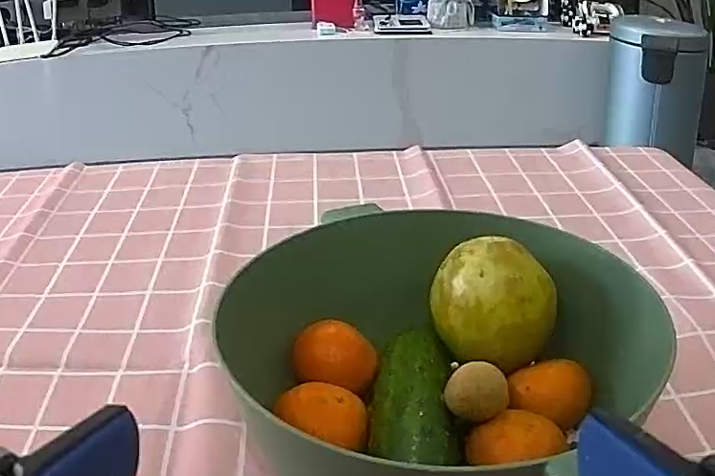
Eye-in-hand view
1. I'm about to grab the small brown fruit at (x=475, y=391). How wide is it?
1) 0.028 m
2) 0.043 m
1)
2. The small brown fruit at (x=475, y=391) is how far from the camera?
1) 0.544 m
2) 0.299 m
2)
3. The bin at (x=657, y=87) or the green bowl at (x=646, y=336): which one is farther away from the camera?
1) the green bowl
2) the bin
2)
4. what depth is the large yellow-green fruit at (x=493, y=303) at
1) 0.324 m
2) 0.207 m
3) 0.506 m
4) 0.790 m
1)
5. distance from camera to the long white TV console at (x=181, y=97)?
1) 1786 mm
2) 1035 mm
1)
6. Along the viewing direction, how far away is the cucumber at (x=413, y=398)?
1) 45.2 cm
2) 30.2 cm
2)
